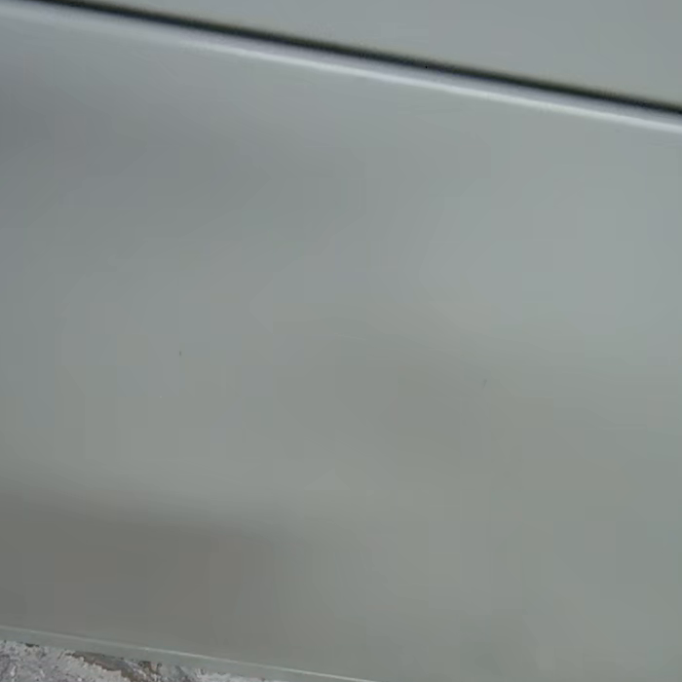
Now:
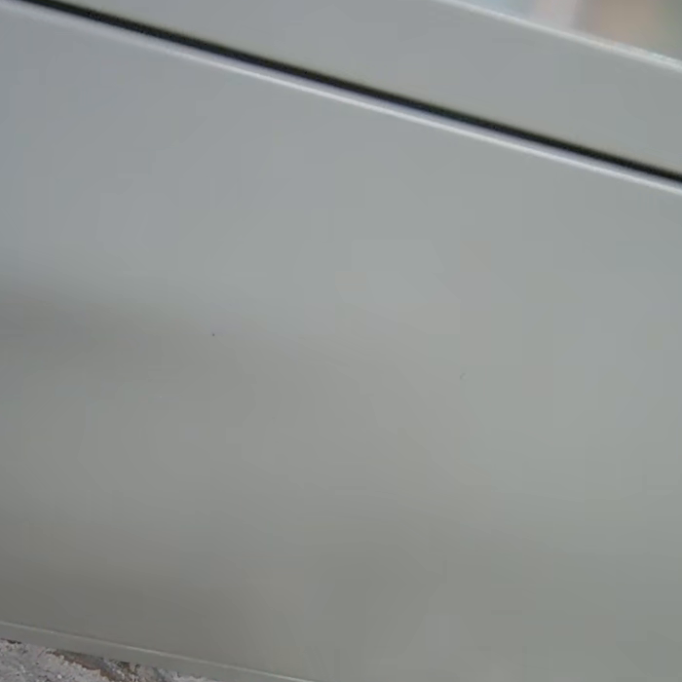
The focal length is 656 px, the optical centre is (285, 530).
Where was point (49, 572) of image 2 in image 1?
[52, 585]
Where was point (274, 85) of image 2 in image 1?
[202, 50]
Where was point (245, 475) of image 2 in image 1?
[240, 494]
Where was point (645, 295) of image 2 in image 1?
out of view
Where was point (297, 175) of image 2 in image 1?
[250, 164]
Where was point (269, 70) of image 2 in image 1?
[193, 30]
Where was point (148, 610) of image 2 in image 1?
[161, 617]
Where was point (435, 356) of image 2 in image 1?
[449, 364]
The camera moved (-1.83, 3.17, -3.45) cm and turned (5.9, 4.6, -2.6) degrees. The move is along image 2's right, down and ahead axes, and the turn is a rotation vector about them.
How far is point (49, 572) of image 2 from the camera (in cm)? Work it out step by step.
Match in image 1: (52, 585)
Lens distortion: small
With the camera's turn undone = (52, 585) rotated by (-5.9, -4.6, 2.6) degrees = (-17, 644)
Shift in y = 644 - 572 = 72 px
Pixels from centre = 644 - 530 = 114 px
Depth = (focal length * move down - pixels from centre * move ahead) / shift = (656 * 3.17 - 114 * (-3.45)) / 72 = (2079.52 - (-393.3)) / 72 = 2472.82 / 72 = 34.3 cm
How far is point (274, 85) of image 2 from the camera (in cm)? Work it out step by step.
Match in image 1: (202, 50)
Lens distortion: small, but non-square pixels can throw off triangulation
Estimated depth ≈ 15.8 cm
